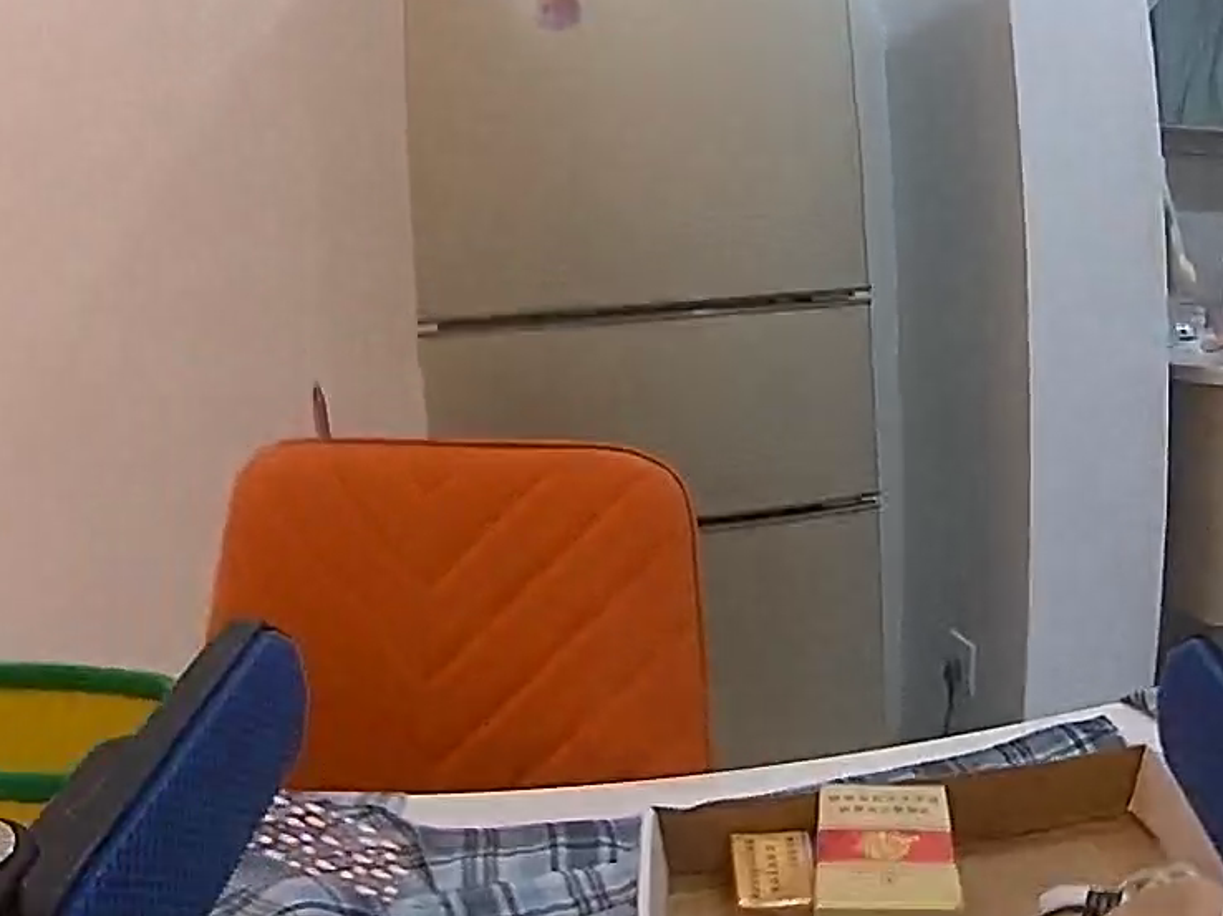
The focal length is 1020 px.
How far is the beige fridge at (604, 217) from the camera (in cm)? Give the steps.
Actual size ≈ 51.2 cm
Opposite edges: (415, 229), (862, 202)
Apparent size = √((862 − 415)² + (229 − 202)²) = 448 px
Distance from the camera = focal length × actual size / apparent size = 1020 × 51.2 / 448 = 116.6 cm
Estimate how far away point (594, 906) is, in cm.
39.8
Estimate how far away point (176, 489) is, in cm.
149.9
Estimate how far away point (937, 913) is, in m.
0.33
